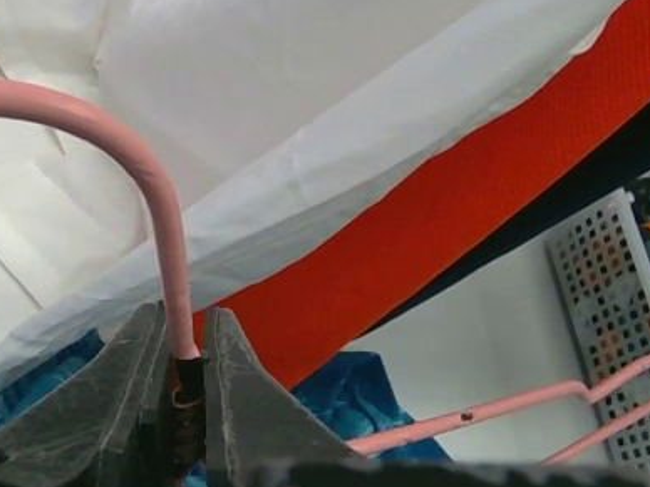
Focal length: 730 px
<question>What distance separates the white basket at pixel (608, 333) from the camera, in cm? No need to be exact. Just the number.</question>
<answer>60</answer>
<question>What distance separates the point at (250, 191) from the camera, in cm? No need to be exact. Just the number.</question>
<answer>22</answer>
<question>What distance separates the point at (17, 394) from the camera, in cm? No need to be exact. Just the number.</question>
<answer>34</answer>
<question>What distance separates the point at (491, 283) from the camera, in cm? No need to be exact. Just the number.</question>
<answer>62</answer>
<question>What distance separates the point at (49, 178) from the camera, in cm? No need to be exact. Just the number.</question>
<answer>44</answer>
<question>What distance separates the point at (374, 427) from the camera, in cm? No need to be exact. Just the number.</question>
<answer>47</answer>
